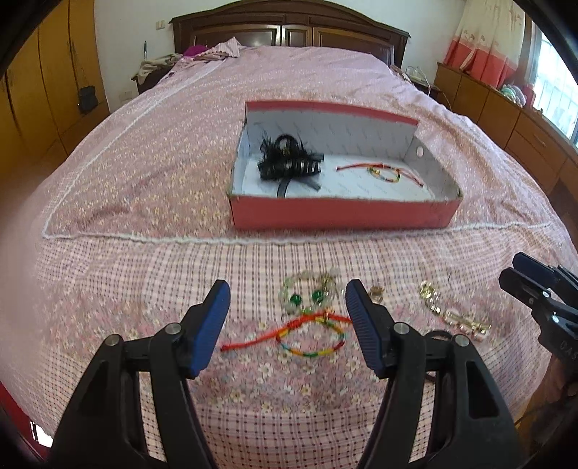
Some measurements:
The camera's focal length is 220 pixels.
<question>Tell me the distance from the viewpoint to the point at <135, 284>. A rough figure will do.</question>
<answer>18 centimetres.</answer>
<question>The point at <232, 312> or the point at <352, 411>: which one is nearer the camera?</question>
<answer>The point at <352, 411>.</answer>
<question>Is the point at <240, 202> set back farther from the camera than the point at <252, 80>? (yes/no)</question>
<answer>No.</answer>
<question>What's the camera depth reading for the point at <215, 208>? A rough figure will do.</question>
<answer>25 centimetres.</answer>
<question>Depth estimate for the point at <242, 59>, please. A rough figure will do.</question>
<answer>103 centimetres.</answer>
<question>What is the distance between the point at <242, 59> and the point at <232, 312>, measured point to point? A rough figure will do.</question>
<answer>141 centimetres.</answer>
